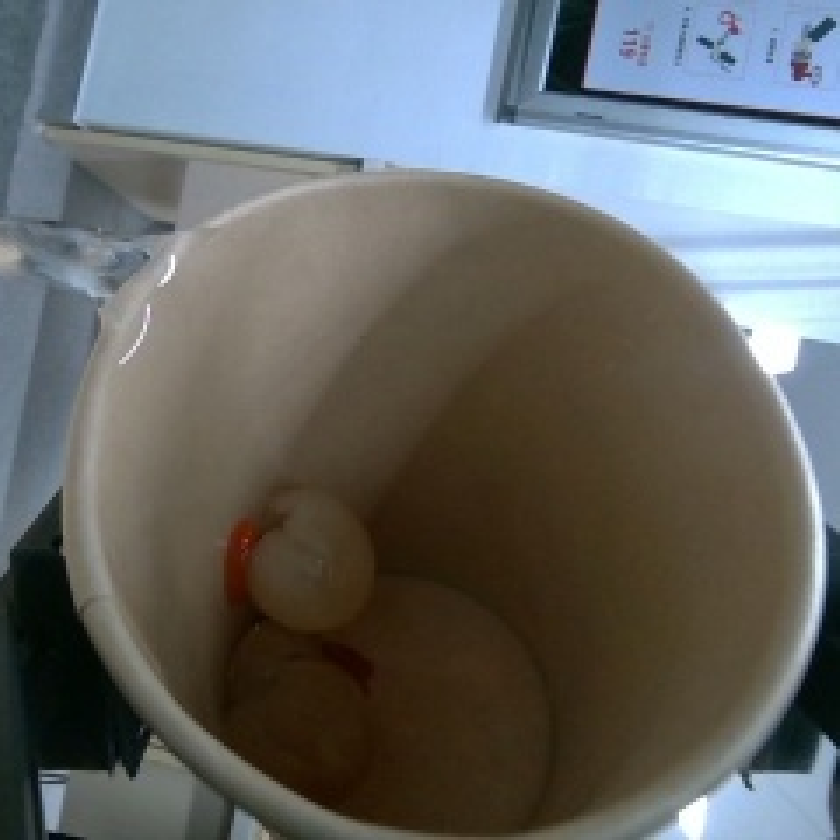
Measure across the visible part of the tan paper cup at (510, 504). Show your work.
Real size: about 7.1 cm
Opposite edges: (68, 504), (813, 504)
Size in the image = 813 - 68 = 745 px
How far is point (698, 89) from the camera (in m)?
1.369
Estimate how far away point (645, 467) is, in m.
0.098
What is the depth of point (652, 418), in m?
0.095
